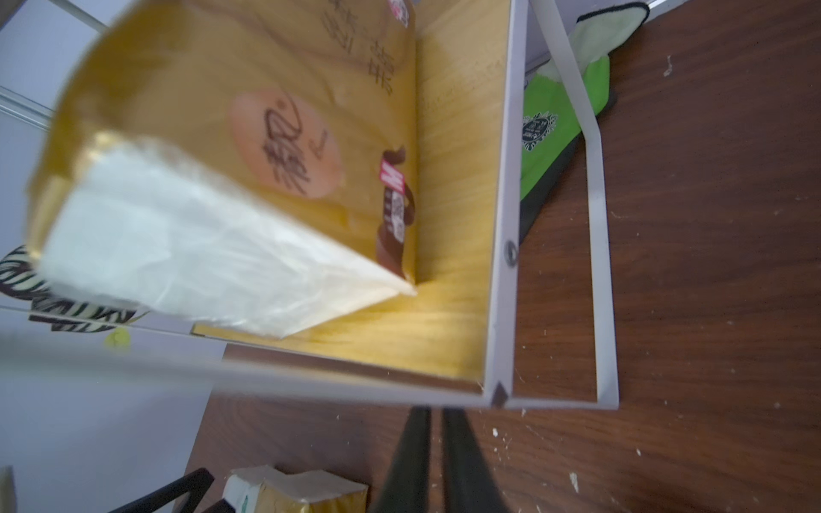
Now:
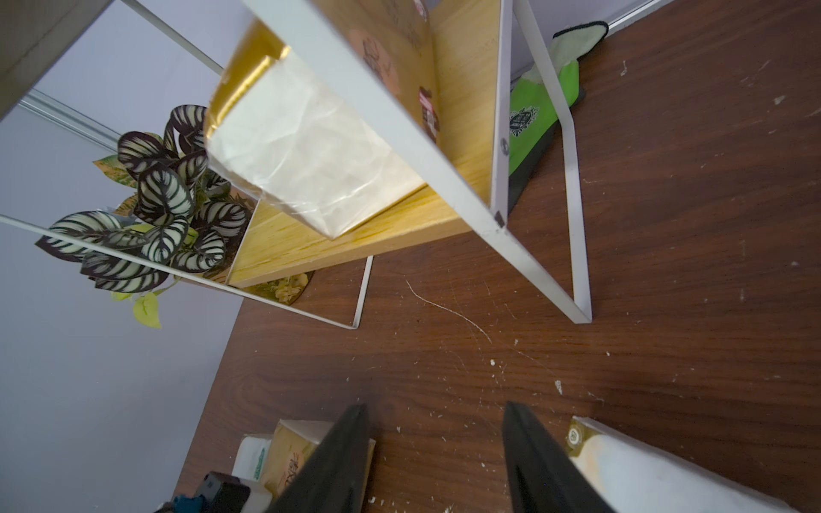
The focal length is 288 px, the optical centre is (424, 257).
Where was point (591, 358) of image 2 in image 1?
[616, 453]
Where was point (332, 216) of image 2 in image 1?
[270, 324]
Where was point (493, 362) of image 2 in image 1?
[495, 432]
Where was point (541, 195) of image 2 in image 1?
[557, 227]
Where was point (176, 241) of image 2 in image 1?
hidden
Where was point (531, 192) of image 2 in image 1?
[545, 221]
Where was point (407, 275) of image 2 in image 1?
hidden
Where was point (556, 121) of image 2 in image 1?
[578, 133]
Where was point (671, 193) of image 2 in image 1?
[730, 245]
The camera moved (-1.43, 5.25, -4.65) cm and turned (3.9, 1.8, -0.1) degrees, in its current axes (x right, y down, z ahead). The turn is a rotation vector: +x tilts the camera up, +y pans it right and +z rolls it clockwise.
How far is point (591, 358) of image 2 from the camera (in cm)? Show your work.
In image 1: (616, 453)
Lens distortion: small, but non-square pixels can throw off triangulation
Depth ≈ 21.6 cm
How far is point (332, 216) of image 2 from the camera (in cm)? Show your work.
In image 1: (270, 324)
Lens distortion: small
Without the rotation = (270, 324) rotated by (-3.9, -1.8, 0.1) degrees = (255, 346)
Disparity in y = 346 − 216 = 130 px
Pixels from centre = 346 − 257 = 89 px
Depth = (focal length × move down − pixels from centre × move ahead) ÷ disparity = (288 × 5.25 − 89 × (-4.65)) ÷ 130 = (1512 − (-413.85)) ÷ 130 = 1925.85 ÷ 130 = 14.8 cm
